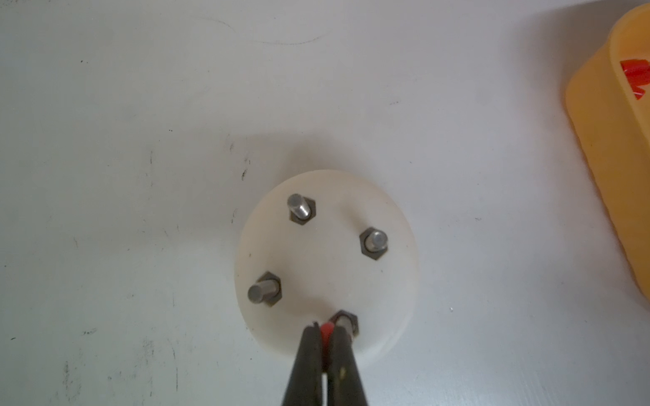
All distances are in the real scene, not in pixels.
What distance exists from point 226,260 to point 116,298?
0.332 ft

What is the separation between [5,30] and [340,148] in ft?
1.375

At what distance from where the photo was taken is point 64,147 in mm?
284

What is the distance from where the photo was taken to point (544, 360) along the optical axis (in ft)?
0.747

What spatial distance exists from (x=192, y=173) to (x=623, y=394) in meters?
0.394

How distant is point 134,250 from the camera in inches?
10.27

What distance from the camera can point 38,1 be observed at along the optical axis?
1.057 ft

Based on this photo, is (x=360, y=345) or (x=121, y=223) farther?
(x=121, y=223)

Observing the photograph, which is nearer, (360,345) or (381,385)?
(360,345)

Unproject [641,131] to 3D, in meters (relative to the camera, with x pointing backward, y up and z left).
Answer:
(-0.192, 0.048, -0.222)

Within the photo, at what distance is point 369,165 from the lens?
262 millimetres

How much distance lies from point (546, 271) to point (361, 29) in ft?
0.909

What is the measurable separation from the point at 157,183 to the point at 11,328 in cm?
16.8

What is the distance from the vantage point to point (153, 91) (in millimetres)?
290

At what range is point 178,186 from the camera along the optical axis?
10.61 inches

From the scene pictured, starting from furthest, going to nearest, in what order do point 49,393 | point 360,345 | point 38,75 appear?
point 38,75 > point 49,393 > point 360,345

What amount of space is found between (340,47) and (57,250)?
1.088 feet

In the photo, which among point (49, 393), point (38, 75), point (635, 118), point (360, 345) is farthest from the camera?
point (38, 75)

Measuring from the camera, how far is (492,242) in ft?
0.802

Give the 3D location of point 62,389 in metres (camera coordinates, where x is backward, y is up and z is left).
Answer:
(-0.244, -0.145, 0.219)

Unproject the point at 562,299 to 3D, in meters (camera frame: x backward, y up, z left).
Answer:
(-0.234, -0.073, -0.195)

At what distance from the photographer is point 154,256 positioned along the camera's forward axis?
25.9 cm

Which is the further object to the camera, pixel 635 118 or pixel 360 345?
pixel 635 118
